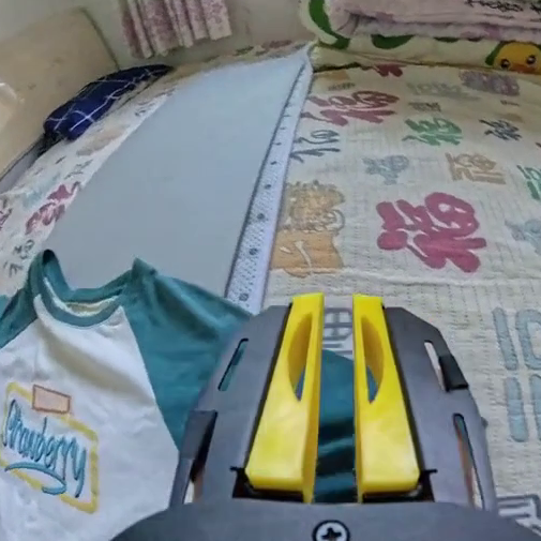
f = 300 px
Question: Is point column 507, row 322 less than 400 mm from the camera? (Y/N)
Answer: Y

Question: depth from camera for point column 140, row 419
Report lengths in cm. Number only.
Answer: 24

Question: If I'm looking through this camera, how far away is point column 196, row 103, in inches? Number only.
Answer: 30

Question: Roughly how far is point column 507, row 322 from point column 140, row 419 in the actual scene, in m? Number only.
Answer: 0.34

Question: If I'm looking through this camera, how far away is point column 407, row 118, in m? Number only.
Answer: 0.48

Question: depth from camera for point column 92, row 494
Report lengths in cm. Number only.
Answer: 20

